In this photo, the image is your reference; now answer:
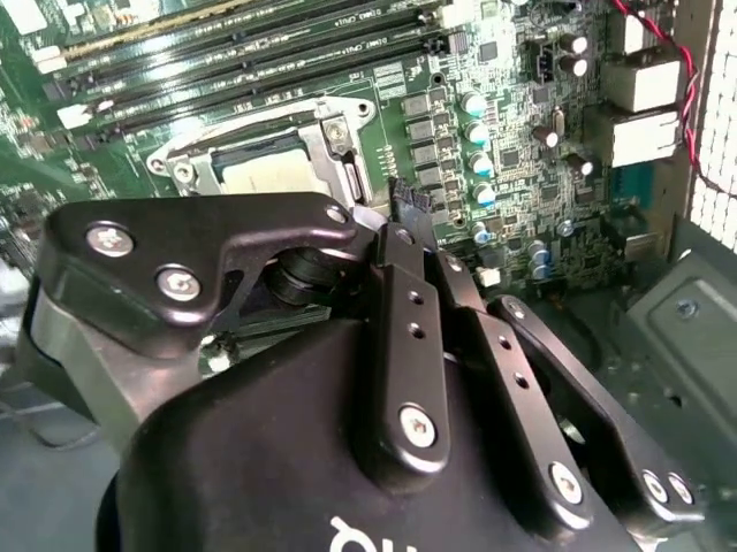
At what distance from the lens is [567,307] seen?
0.23m

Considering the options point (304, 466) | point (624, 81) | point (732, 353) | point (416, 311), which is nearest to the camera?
point (304, 466)

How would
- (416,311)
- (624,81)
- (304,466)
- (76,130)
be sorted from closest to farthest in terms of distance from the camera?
(304,466)
(416,311)
(624,81)
(76,130)

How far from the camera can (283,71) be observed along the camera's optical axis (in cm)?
18.0

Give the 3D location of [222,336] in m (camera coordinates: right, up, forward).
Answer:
(-0.076, -0.033, 0.243)

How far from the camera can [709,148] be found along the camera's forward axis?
158 mm

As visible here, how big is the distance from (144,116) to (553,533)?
200 mm

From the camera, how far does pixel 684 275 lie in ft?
0.57

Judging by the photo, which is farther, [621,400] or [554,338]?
[621,400]

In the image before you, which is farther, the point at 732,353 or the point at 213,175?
the point at 213,175

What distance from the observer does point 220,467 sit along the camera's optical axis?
0.06m

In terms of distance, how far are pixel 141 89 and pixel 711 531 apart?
251 mm

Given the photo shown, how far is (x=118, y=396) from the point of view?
6.6 centimetres

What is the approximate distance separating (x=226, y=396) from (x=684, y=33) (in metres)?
0.19

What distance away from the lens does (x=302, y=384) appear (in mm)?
73

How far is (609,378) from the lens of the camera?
0.19 metres

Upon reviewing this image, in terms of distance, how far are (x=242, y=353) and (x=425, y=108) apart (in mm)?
162

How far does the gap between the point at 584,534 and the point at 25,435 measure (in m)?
0.29

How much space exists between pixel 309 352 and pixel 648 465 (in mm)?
73

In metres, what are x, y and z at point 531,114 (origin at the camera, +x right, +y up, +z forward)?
(0.070, 0.068, 0.192)

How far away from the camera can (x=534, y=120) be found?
0.19 metres

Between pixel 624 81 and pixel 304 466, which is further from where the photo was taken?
pixel 624 81

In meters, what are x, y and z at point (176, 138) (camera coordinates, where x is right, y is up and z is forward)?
(-0.081, 0.058, 0.194)
